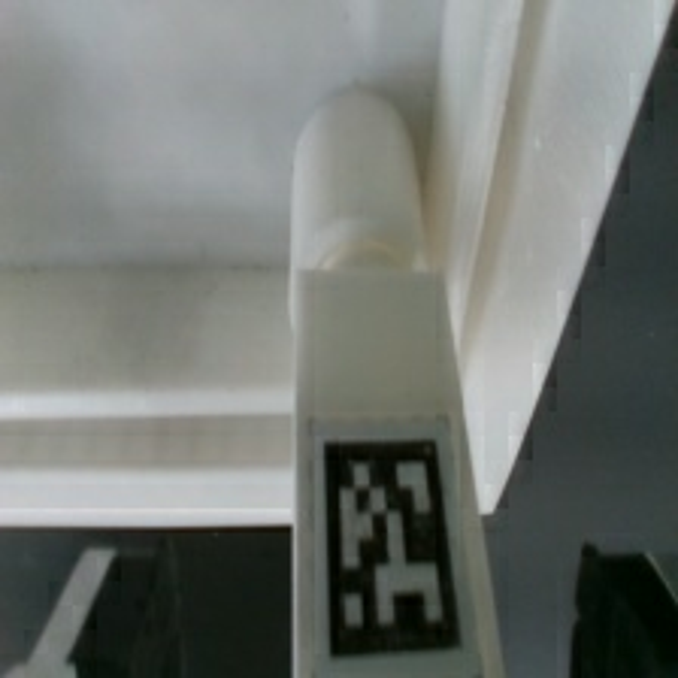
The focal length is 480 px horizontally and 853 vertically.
Q: Range to the surface at (443, 567), in centimetres? No need to be exact.
A: 8
Q: What distance is the leg at (376, 364) from the camera at, in centimetres? No need to be exact.
A: 9
Q: farther from camera: the surface at (440, 585) than the surface at (122, 110)?
A: No.
Q: What's the camera depth reading for the surface at (573, 458), in centimetres? No need to be exact.
A: 20
Q: Say the depth of the surface at (307, 167). I need it in centimetres. No need to be exact.
A: 12
